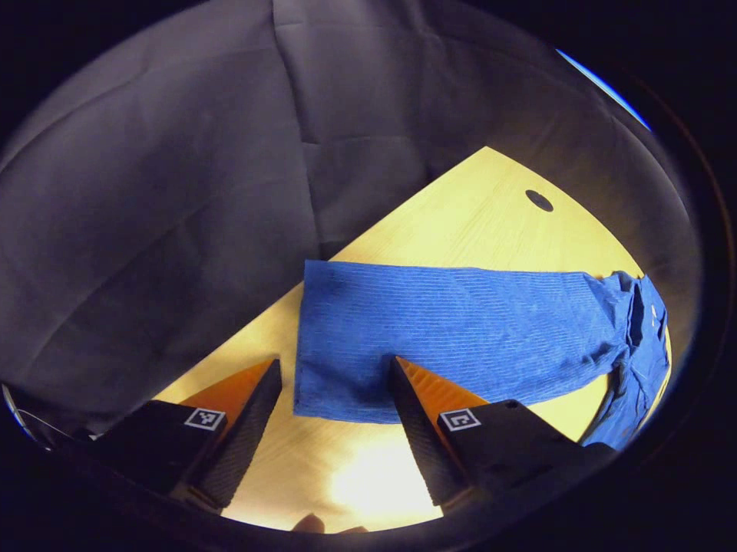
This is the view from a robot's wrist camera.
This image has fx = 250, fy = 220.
(1) Nearer to camera: the spot at [213, 429], or the spot at [218, 390]?
Solution: the spot at [213, 429]
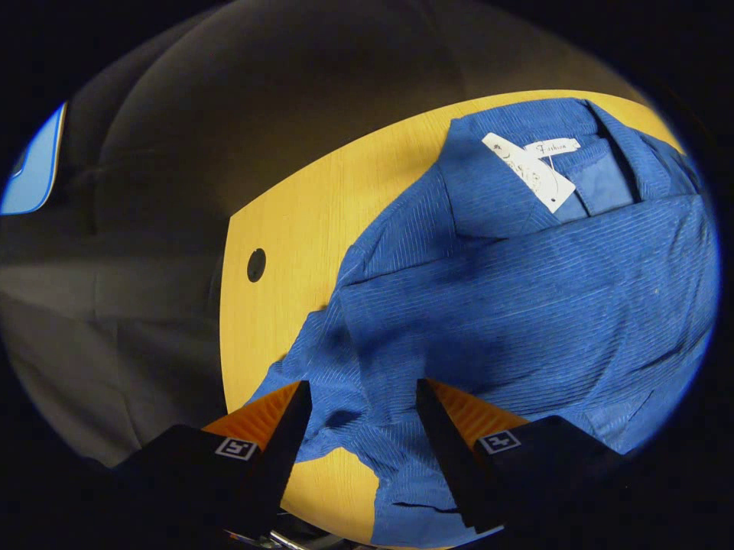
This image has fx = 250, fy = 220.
(2) Nearer to camera: the garment at [534, 290], or the table at [289, 252]?
Solution: the garment
